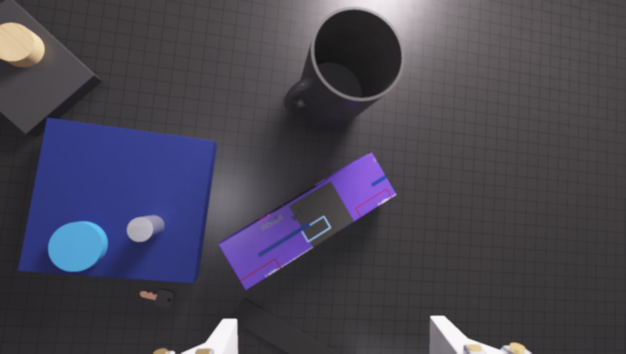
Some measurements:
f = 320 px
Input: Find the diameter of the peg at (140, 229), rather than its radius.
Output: 23 mm
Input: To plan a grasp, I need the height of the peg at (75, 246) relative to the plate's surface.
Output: 12 mm
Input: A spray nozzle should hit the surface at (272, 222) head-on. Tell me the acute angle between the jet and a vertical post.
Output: 0 deg
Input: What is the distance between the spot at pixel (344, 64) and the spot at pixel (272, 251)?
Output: 252 mm
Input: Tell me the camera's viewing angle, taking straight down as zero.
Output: 10 deg
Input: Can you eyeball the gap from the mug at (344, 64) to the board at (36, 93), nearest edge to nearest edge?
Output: 215 mm
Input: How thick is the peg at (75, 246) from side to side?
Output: 49 mm
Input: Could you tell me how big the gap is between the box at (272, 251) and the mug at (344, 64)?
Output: 47 mm
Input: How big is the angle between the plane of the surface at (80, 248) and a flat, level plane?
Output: 0 deg
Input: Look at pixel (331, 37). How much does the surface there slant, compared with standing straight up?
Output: 1 deg
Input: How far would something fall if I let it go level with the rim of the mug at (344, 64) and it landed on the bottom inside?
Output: 116 mm
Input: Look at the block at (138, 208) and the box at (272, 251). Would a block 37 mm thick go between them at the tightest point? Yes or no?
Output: no
